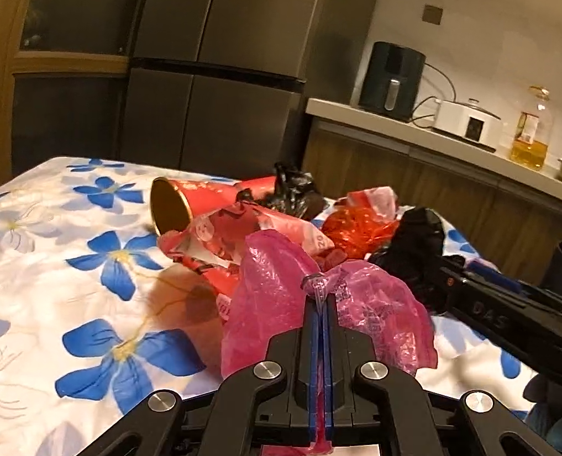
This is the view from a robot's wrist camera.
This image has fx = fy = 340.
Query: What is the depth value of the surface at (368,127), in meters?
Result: 0.951 m.
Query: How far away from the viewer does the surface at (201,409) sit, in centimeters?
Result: 7.5 cm.
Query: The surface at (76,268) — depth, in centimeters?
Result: 24.1 cm.
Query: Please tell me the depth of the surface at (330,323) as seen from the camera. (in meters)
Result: 0.104 m.
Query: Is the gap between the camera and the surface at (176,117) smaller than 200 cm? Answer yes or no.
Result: Yes.
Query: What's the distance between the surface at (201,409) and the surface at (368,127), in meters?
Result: 0.982 m.
